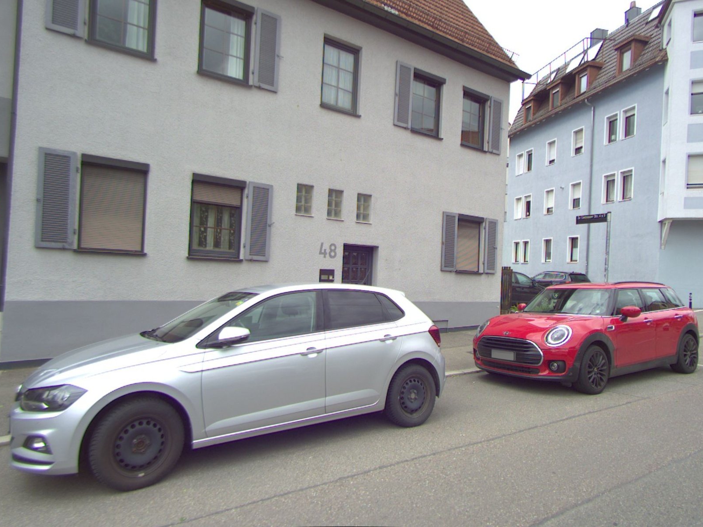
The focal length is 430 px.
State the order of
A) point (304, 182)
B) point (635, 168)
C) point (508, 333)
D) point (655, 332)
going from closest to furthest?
point (508, 333) < point (655, 332) < point (304, 182) < point (635, 168)

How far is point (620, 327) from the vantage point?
6.16m

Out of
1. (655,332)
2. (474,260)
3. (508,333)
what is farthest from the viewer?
(474,260)

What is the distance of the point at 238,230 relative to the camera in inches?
316

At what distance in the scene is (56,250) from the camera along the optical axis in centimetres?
648

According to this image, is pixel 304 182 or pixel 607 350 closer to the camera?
pixel 607 350

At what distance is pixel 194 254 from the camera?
7588mm

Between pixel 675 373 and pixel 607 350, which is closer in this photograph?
pixel 607 350

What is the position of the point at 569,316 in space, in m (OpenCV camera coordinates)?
(2.97, 0.70, 5.90)

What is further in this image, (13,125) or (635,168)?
(635,168)

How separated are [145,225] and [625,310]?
7.45 meters

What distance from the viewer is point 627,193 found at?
21.9 meters

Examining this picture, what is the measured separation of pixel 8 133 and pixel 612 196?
25.0 metres

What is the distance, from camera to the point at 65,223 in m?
6.47

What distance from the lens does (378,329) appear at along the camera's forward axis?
4.30m

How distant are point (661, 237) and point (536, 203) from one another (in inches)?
363

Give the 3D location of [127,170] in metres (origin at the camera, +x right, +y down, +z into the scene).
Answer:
(-3.68, -1.46, 7.07)

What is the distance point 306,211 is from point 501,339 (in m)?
4.57

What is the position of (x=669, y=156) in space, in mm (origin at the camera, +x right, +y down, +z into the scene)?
(13771, -4453, 18842)

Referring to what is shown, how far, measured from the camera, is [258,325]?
5113 mm

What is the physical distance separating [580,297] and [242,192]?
6.36 m

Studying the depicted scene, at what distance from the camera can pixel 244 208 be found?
26.3 ft

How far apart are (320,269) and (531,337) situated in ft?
14.7
